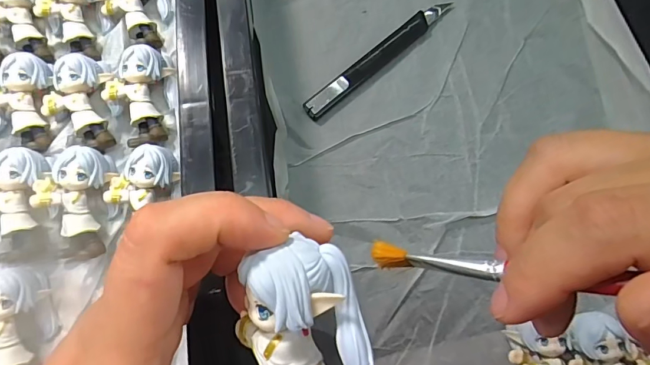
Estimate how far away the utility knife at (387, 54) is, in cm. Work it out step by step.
Edge pixels: (306, 114), (446, 2)
Physical size parallel to the image plane ≈ 13.3 cm
Size in pixels = √((446 - 306)² + (114 - 2)²) = 179 px
Focal length ≈ 430 px
Distance = focal length × physical size / size in pixels = 430 × 13.3 / 179 = 31.9 cm
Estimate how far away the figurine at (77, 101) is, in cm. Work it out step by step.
Edge pixels: (79, 52), (99, 150)
Physical size parallel to the image plane ≈ 6.3 cm
Size in pixels = √((99 - 79)² + (150 - 52)²) = 100 px
Distance = focal length × physical size / size in pixels = 430 × 6.3 / 100 = 27.1 cm
